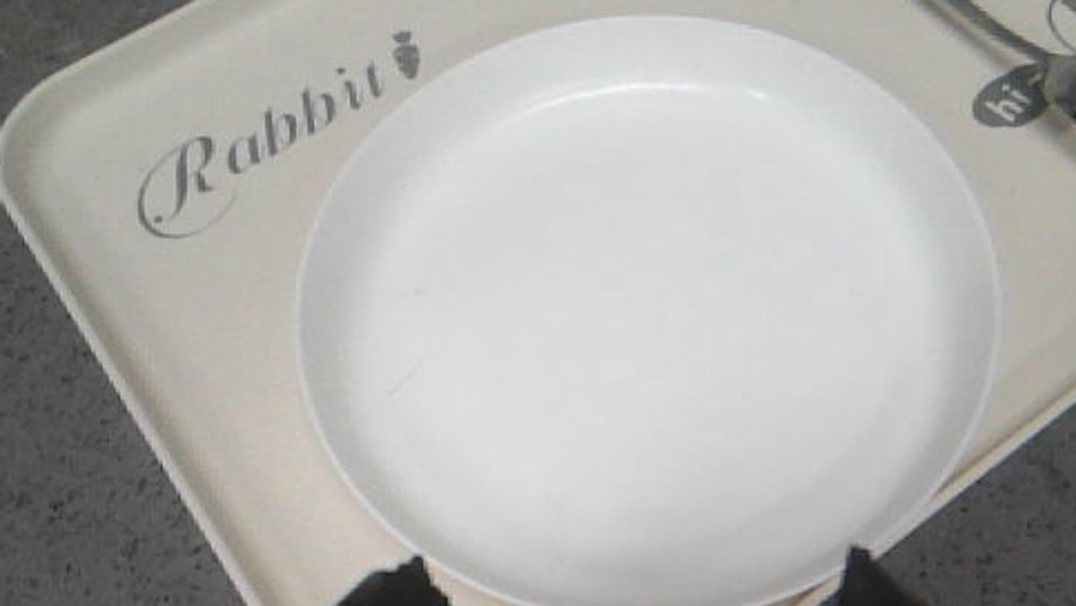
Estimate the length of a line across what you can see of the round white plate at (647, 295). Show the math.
True size ≈ 18.2 cm
Opposite edges: (299, 320), (996, 320)
Apparent size = 996 - 299 = 697 px
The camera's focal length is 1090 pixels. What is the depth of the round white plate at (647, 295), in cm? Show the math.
Distance from the camera = focal length × true size / apparent size = 1090 × 18.2 / 697 = 28.5 cm
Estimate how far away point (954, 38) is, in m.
0.344
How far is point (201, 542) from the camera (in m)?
0.281
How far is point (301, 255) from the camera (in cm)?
31.7
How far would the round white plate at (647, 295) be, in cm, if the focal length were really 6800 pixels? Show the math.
Distance from the camera = focal length × true size / apparent size = 6800 × 18.2 / 697 = 177.6 cm
